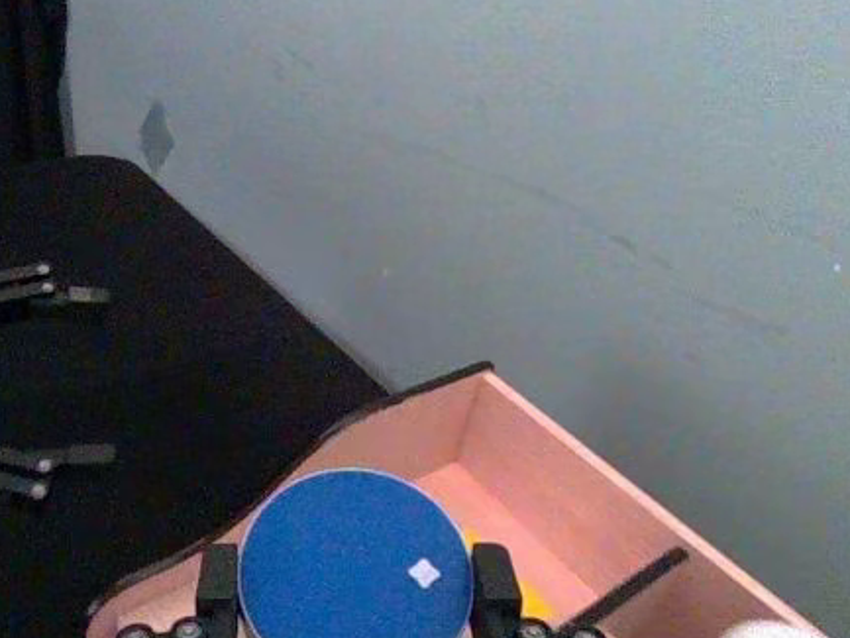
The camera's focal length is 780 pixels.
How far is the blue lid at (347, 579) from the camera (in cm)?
15.3
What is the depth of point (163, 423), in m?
0.491
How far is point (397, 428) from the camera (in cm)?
32.4
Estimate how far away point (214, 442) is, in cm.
48.2
